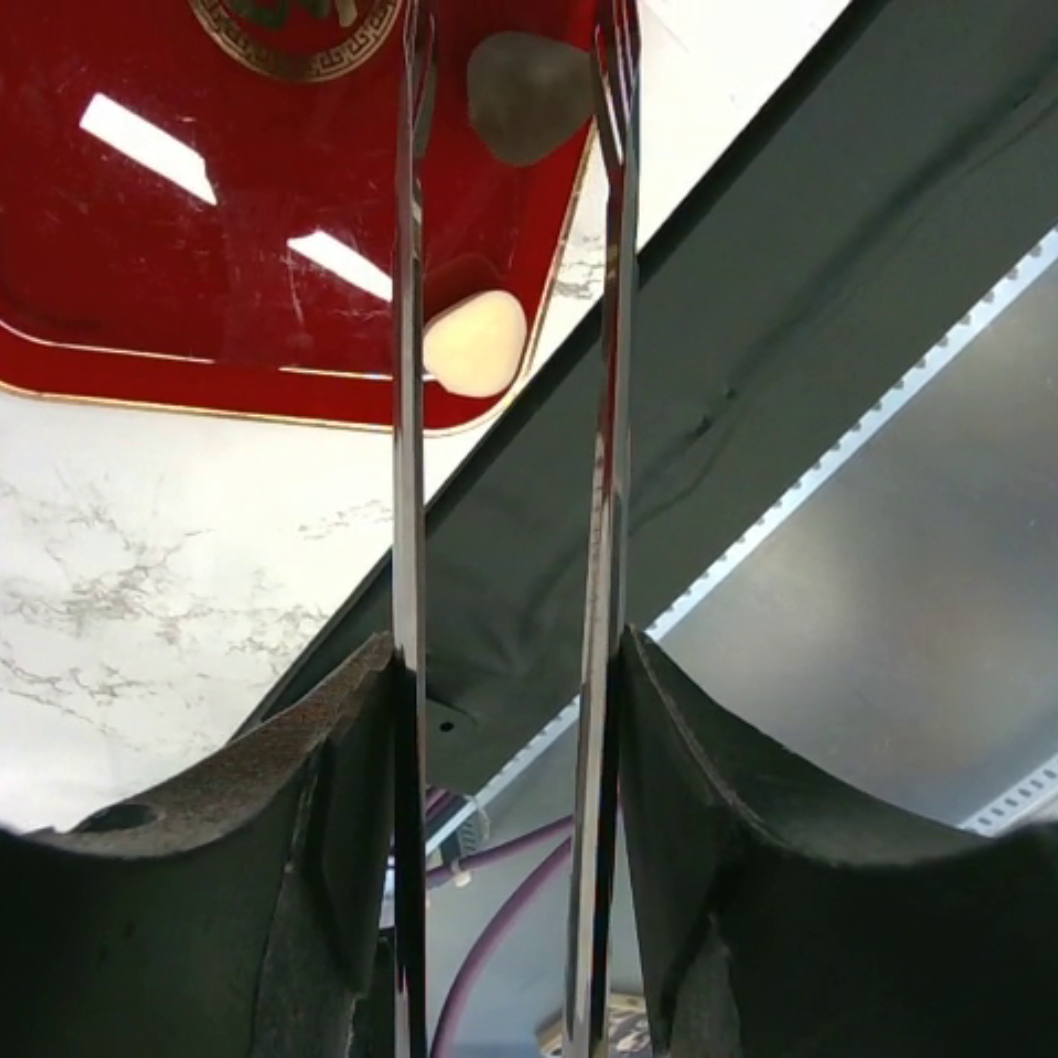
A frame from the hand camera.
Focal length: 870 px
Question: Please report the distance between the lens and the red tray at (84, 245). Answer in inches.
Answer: 9.3 inches

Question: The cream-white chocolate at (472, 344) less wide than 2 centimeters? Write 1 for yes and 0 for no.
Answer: 0

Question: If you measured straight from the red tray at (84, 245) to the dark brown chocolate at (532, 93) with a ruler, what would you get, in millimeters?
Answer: 128 millimeters

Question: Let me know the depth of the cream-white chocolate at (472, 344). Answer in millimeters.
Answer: 263 millimeters

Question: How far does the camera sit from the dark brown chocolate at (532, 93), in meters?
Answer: 0.221 meters

